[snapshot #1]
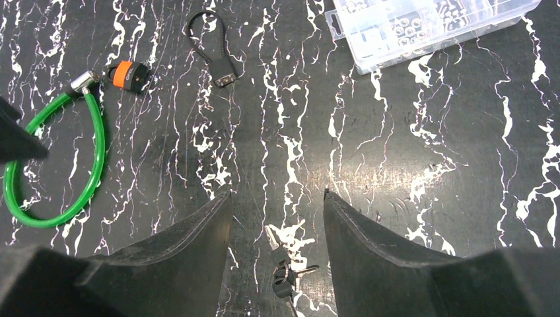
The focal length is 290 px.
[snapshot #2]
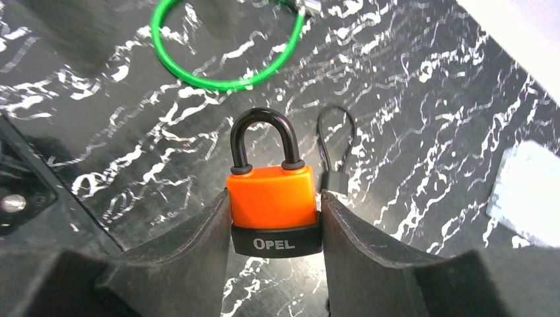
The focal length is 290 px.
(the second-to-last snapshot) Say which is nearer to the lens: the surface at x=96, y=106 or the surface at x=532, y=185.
The surface at x=532, y=185.
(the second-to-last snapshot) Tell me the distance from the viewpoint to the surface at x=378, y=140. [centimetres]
35.3 cm.
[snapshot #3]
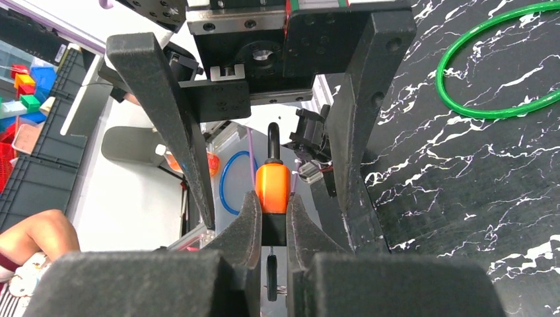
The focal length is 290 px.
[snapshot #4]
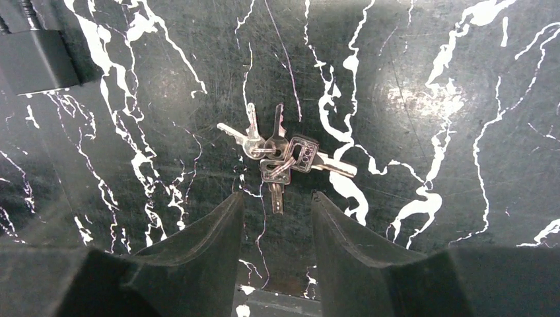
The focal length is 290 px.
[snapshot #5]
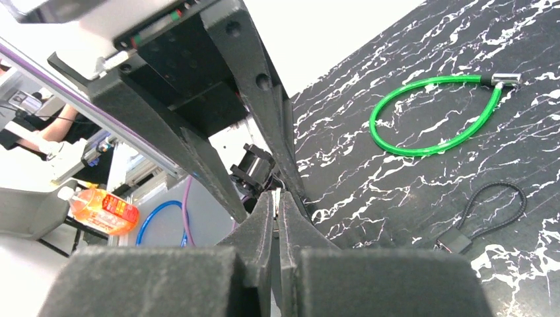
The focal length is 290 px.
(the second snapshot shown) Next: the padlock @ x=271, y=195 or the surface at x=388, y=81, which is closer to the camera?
The padlock @ x=271, y=195.
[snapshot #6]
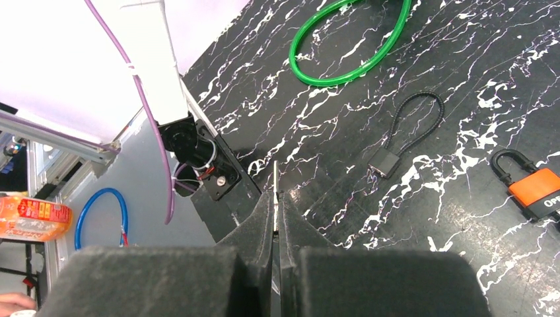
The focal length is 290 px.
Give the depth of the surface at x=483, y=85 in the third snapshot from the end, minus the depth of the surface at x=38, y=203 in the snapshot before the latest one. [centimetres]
-204.9 cm.
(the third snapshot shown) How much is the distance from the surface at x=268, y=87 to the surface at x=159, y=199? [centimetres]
257.8 cm.
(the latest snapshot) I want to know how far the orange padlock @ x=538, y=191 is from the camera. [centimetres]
29.7 cm.
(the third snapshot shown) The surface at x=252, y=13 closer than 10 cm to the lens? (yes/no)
No.
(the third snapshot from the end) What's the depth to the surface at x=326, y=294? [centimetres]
10.8 cm.
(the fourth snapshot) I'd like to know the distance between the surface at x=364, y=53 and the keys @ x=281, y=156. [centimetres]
7.0 cm.
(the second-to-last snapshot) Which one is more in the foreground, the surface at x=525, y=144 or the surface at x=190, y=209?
The surface at x=525, y=144.
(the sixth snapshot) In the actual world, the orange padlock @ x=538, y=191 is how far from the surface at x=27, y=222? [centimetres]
94.0 cm.
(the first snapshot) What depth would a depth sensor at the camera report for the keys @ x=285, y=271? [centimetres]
34.1 cm.
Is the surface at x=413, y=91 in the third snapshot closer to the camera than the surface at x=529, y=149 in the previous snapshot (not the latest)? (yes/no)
No.
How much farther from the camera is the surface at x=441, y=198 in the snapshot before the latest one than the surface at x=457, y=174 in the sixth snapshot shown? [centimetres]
9.5 cm.
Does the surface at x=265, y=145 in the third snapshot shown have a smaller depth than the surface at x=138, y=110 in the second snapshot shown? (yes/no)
No.
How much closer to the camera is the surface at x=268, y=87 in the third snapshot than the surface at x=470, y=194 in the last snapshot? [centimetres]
14.2 cm.
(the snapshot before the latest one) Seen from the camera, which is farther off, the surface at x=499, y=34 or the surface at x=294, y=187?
The surface at x=499, y=34.
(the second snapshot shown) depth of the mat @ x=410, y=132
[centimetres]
45.4 cm.
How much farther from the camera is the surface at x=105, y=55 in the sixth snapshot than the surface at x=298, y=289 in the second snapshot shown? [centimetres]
28.6 cm.
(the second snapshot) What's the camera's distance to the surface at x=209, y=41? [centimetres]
41.9 cm.
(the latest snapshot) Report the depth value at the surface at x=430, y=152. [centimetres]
38.2 cm.
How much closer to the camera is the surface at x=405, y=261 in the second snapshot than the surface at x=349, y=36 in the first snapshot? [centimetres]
28.8 cm.
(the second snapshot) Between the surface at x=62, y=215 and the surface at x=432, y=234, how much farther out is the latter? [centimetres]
9.0 cm.
